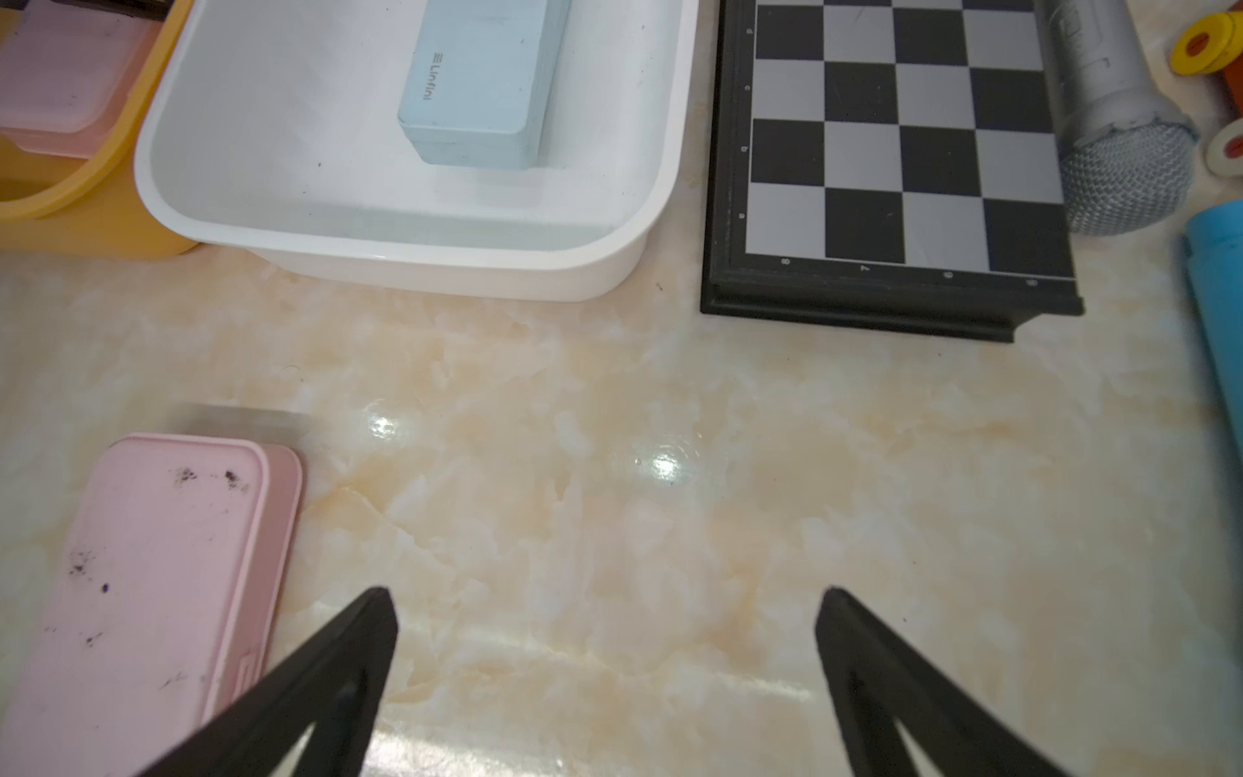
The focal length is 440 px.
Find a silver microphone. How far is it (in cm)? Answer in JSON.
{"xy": [1111, 184], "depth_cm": 20.3}
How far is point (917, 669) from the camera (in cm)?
7.1
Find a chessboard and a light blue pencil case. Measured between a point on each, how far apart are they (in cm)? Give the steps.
Chessboard: pixel (887, 217), depth: about 20.6 cm
Light blue pencil case: pixel (489, 44), depth: about 21.9 cm
Offset in the image plane: about 21.1 cm
Depth offset = 21.9 - 20.6 = 1.3 cm
Distance = sqrt(offset in the image plane^2 + depth offset^2) = sqrt(21.1^2 + 1.3^2) = 21.1 cm
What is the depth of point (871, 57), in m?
0.229
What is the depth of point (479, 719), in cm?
19.7
